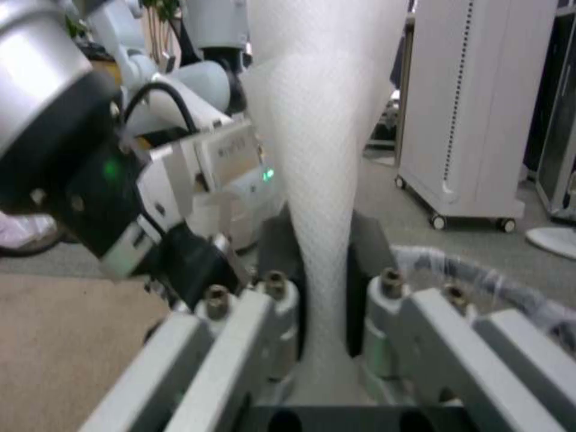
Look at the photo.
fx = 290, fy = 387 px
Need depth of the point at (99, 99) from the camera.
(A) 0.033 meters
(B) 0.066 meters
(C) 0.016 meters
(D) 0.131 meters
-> D
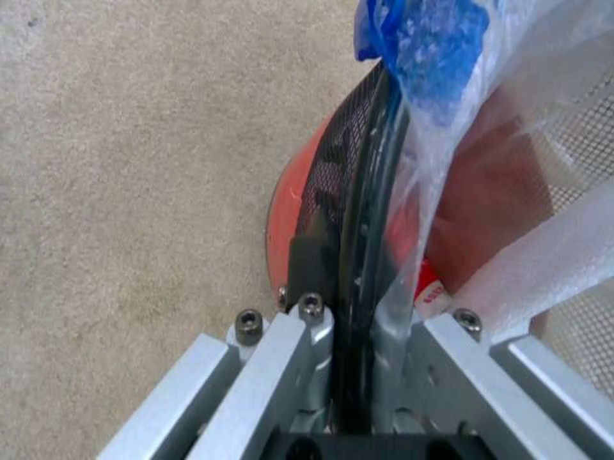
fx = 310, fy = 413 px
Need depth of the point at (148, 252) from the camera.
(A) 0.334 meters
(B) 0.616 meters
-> A
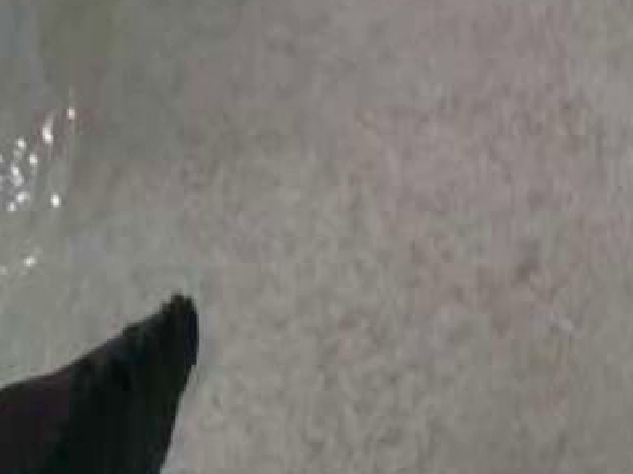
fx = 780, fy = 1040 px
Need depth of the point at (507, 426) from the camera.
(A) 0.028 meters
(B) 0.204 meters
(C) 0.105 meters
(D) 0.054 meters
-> B
